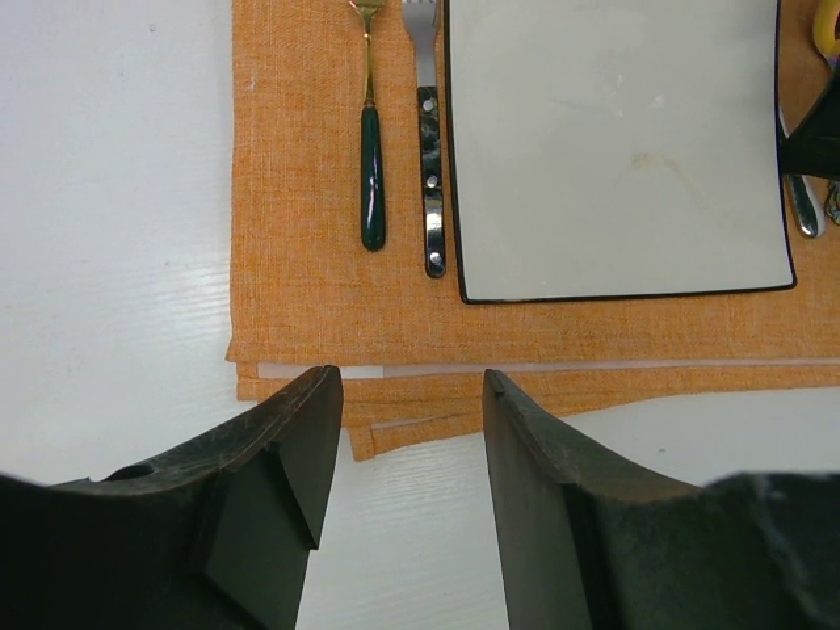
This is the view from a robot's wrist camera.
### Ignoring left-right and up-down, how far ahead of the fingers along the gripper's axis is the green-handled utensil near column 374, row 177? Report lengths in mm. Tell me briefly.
176 millimeters from the fingertips.

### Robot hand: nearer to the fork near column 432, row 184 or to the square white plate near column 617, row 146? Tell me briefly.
It's the fork.

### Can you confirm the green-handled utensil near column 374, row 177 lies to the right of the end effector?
no

